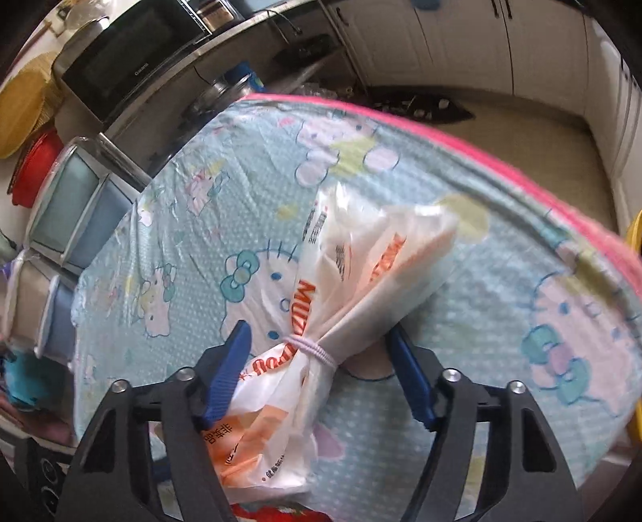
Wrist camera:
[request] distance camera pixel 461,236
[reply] 12.2cm
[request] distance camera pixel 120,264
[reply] 35.3cm
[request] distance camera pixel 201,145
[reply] 39.3cm
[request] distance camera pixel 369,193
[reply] 16.2cm
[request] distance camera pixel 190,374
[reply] 6.9cm
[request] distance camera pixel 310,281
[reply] 10.3cm
